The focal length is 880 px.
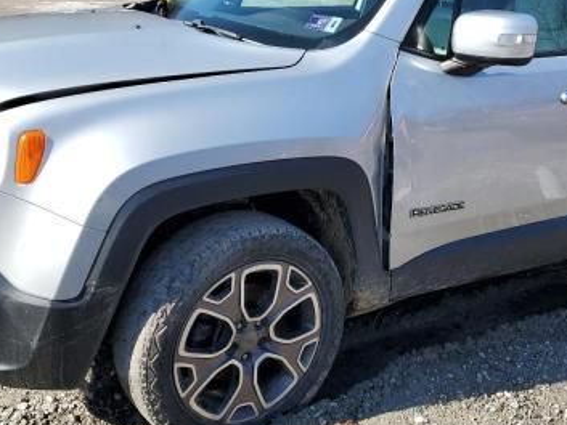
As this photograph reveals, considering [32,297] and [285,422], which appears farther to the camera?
[285,422]

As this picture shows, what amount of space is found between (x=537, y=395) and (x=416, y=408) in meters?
0.52

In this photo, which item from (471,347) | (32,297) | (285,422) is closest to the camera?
(32,297)

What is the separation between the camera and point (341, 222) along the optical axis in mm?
3094

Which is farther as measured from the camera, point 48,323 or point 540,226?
point 540,226

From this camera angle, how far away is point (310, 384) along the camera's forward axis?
10.5 feet

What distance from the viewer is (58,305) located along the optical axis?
256 centimetres

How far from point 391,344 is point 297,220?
0.94m

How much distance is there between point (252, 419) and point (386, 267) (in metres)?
0.72

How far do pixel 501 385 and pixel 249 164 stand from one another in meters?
1.51

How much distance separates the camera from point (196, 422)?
9.69 feet

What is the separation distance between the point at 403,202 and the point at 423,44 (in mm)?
585

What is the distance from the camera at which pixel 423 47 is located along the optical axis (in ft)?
10.3

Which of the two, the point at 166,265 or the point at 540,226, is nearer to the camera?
the point at 166,265

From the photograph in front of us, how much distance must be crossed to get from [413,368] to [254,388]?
33.4 inches

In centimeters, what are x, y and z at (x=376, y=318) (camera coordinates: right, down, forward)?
(43, 49, 406)

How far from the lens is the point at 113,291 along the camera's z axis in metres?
2.63

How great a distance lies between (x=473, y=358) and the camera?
3724mm

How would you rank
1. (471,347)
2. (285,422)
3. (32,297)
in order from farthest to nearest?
(471,347) → (285,422) → (32,297)

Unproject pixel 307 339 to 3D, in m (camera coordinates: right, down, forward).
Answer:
(0.09, 0.44, 3.11)

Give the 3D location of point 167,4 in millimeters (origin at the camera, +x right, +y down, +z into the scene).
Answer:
(-519, -938, 3934)

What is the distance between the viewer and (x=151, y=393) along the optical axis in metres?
2.82

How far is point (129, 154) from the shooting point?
8.43 feet
